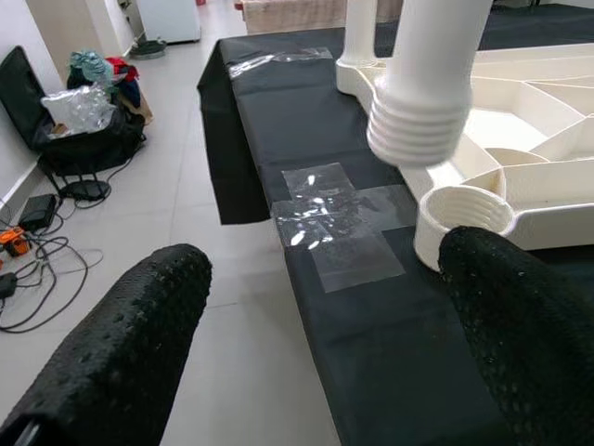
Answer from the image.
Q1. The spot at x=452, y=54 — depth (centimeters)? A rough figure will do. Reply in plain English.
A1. Approximately 18 centimetres.

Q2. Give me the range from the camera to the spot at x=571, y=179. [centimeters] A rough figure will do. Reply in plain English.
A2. Estimated at 27 centimetres.

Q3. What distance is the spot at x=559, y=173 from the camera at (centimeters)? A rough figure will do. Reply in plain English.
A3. About 27 centimetres from the camera.

